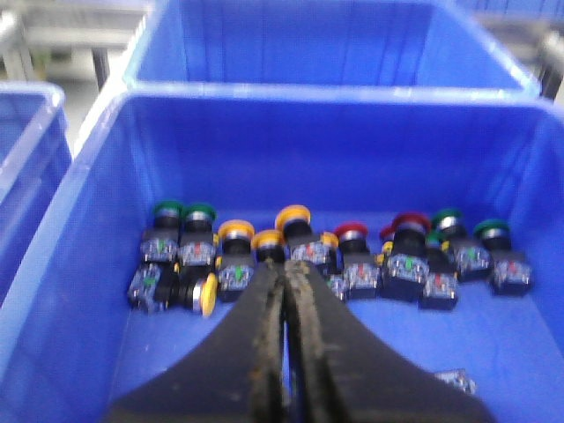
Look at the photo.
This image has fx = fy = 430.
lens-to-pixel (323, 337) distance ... 8 cm
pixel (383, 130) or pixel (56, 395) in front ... pixel (56, 395)
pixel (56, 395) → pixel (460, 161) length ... 42 cm
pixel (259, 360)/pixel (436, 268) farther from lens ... pixel (436, 268)
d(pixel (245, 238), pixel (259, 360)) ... 38 cm
